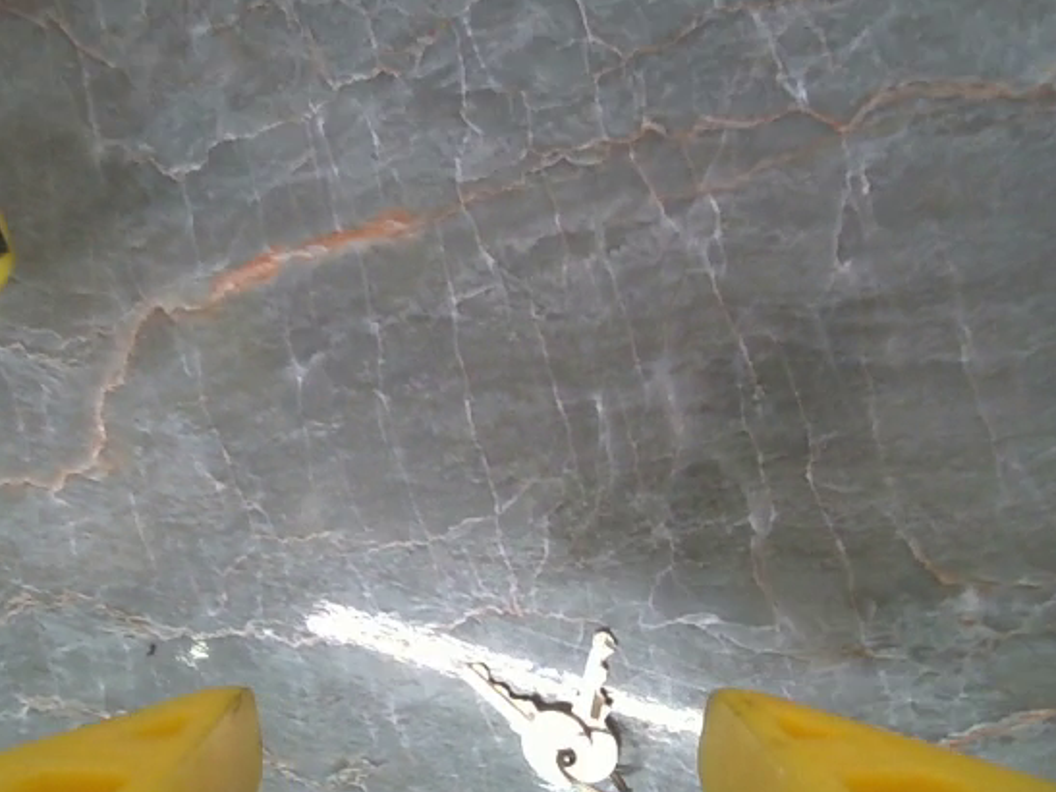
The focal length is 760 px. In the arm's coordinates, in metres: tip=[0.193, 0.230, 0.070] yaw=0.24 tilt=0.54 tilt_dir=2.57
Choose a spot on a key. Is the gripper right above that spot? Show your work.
Key: at (564, 727)
Going straight down, the gripper lands at: (596, 599)
Error right in the image ≈ -0.006 m
Error up in the image ≈ -0.026 m
Image right, in the arm's axes = (cos(yaw), sin(yaw)) = (cos(0.24), sin(0.24)) = (0.971, 0.238)
Image up, in the arm's axes = (-sin(yaw), cos(yaw)) = (-0.238, 0.971)
Move = error right · image right + error up · image up = -0.006 · (0.971, 0.238) + (-0.026) · (-0.238, 0.971) = (0.000, -0.027) m
Goal = tip + move = (0.193, 0.230) + (0.000, -0.027) = (0.193, 0.203) m
Length of the move = √(0.000² + (-0.027)²) = 0.027 m
Lined up (within 0.02 m)? 0.027 ≥ 0.02, so no
